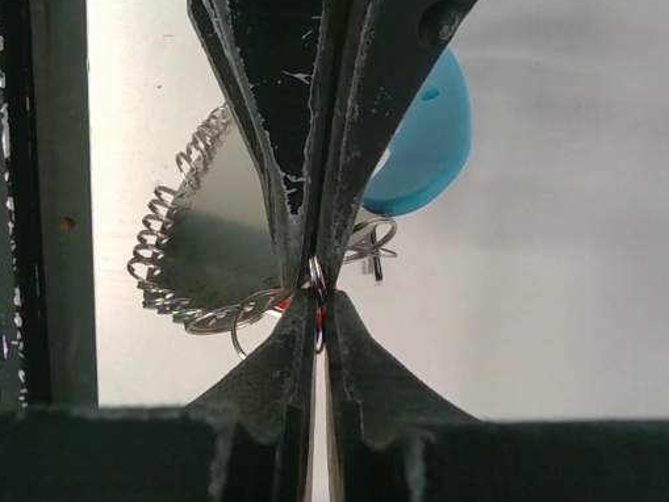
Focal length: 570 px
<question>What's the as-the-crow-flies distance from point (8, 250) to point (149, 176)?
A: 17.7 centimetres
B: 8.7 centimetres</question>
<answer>B</answer>
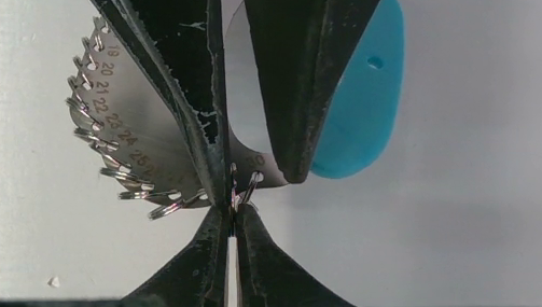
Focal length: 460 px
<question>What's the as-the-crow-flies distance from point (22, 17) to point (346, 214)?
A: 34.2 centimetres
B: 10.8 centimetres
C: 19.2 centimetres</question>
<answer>C</answer>
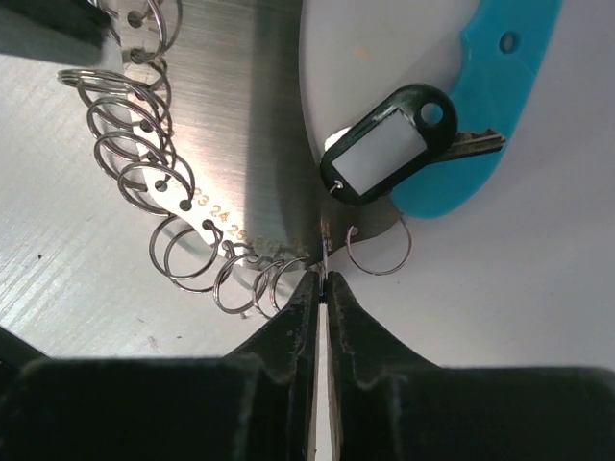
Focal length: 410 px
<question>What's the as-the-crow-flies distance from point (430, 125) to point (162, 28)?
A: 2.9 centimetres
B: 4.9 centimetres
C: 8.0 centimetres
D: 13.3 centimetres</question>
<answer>C</answer>
